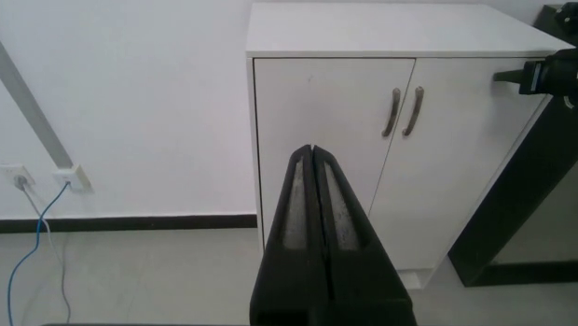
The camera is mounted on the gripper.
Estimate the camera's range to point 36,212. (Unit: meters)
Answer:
1.030 meters.
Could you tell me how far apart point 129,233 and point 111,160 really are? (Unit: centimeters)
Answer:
33.4 centimeters.
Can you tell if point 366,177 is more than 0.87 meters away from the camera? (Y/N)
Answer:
N.
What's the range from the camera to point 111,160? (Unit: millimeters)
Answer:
906 millimeters.
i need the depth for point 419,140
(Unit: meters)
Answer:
0.568 meters.
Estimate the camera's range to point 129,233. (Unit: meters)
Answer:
1.104 meters.
